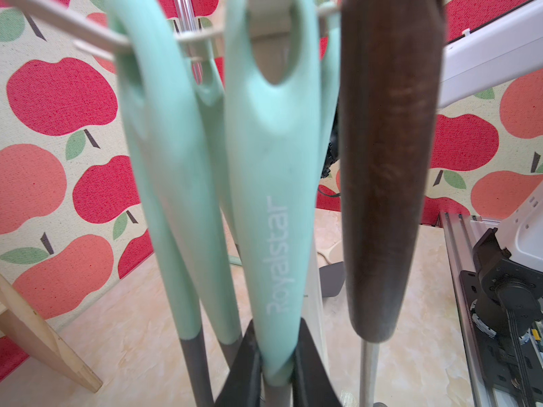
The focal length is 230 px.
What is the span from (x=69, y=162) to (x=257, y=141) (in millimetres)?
610

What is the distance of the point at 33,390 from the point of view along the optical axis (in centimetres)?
39.1

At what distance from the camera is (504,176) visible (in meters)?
0.52

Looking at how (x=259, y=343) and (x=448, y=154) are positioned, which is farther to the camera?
(x=448, y=154)

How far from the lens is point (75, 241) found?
0.51 m

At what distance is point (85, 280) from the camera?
0.53 meters

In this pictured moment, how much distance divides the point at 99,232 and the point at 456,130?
863 millimetres

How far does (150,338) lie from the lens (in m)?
0.44

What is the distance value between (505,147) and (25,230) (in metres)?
1.00

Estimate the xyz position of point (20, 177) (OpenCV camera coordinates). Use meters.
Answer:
(-0.460, -0.045, 0.428)

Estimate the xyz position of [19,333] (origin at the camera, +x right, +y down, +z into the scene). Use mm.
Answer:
(-360, 175, 338)

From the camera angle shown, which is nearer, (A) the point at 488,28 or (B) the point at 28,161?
(A) the point at 488,28

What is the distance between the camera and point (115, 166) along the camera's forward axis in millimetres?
563

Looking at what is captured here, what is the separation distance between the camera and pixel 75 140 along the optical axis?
1.613 ft

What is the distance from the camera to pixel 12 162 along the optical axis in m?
0.42

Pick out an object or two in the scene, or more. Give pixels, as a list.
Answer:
- mint-handled spatula [273, 211]

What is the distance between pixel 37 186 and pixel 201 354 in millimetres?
556
